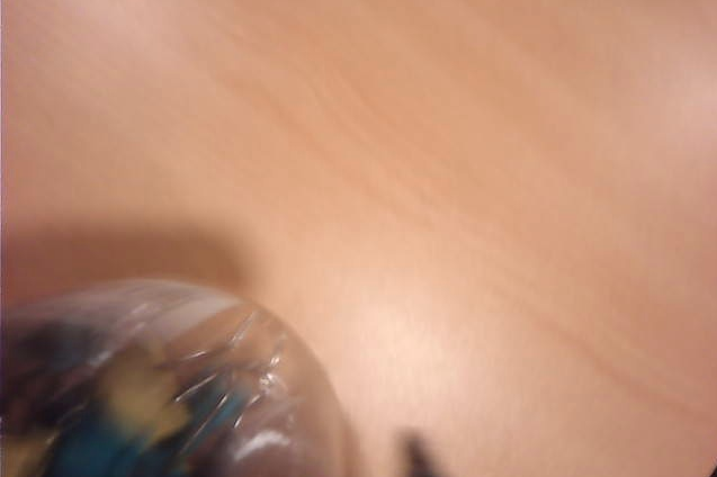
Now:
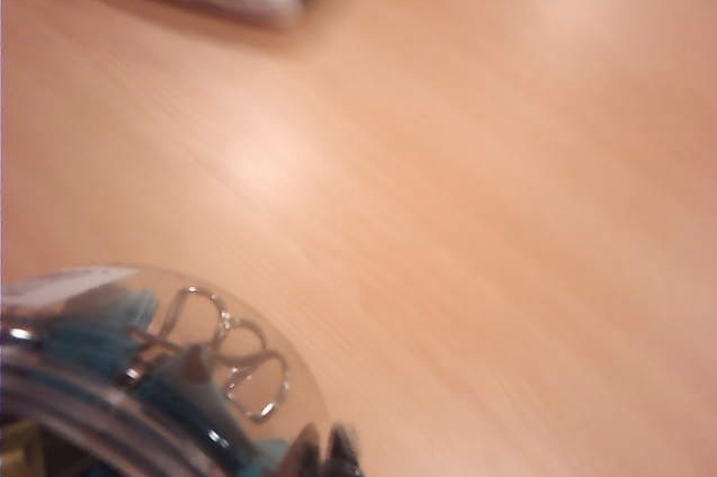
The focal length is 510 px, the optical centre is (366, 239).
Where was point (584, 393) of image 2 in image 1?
[420, 98]
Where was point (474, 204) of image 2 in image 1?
out of view
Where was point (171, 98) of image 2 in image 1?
out of view
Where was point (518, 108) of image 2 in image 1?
out of view
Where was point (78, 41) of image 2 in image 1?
out of view
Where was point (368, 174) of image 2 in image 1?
out of view
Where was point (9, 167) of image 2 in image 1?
out of view
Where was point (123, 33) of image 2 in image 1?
out of view
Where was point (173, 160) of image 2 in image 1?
out of view
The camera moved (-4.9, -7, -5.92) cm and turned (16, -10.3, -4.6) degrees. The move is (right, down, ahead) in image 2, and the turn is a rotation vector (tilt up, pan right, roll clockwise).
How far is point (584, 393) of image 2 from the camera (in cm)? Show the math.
Same point in image 1: (420, 98)
Lens distortion: small
With the camera's turn undone = (420, 98) rotated by (-16, 10.3, 4.6) degrees = (518, 250)
Disparity in y = 250 - 393 = -143 px
Pixels from centre = 250 - 239 = 11 px
Depth = (focal length × move down - pixels from centre × move ahead) / disparity = (510 × (-7) - 11 × (-5.92)) / (-143) = (-3570 - (-65.12)) / (-143) = -3504.88 / (-143) = 24.5 cm
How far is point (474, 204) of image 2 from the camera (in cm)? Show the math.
Same point in image 1: out of view, so can't triangulate
Depth ≈ 29.0 cm
